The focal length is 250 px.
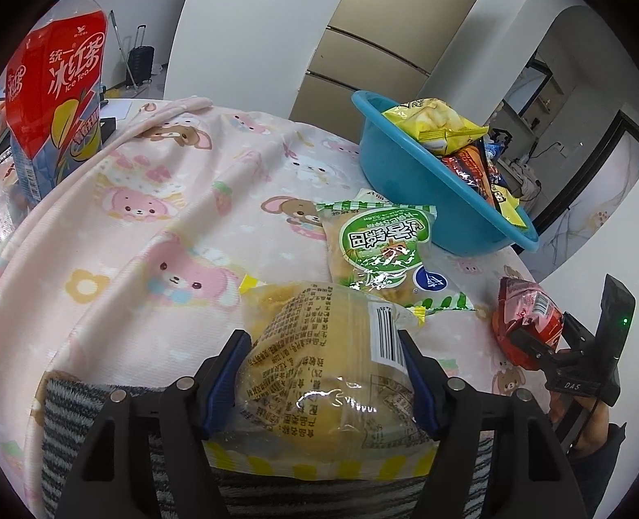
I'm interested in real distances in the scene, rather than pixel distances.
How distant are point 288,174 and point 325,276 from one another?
133mm

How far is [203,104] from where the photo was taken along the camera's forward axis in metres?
0.29

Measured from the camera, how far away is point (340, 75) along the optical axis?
2.973ft

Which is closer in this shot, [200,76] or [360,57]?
[360,57]

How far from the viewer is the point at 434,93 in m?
1.21

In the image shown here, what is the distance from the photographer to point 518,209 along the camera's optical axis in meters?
0.33

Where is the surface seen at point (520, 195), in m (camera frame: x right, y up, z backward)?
(1.540, 0.506, -1.419)

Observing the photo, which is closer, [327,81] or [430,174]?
[430,174]

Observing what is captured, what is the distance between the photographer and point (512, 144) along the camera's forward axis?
148.2 centimetres

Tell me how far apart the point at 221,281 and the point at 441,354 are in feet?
0.61

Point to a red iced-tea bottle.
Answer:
(56, 95)

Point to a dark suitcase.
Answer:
(139, 66)

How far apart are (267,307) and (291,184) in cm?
16.3

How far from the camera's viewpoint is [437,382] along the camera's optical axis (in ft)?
0.23

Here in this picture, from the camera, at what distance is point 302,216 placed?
0.23 metres

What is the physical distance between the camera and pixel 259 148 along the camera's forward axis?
0.25m

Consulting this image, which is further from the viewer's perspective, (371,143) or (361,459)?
(371,143)

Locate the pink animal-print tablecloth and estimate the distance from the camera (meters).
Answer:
[157,221], 0.160 meters

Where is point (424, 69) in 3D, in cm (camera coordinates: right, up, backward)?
(48.4, 89.1, -84.2)

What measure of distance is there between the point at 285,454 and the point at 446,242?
0.28m
